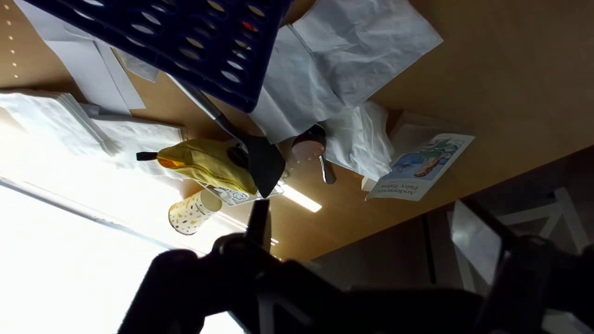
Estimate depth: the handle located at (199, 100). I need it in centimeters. 54.9 cm
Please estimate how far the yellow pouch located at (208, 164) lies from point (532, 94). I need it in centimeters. 52.9 cm
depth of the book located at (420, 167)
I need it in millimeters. 612 mm
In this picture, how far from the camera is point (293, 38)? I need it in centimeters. 47.4 cm
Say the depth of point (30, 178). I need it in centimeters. 81.1 cm
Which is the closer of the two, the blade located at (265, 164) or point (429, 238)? The blade located at (265, 164)
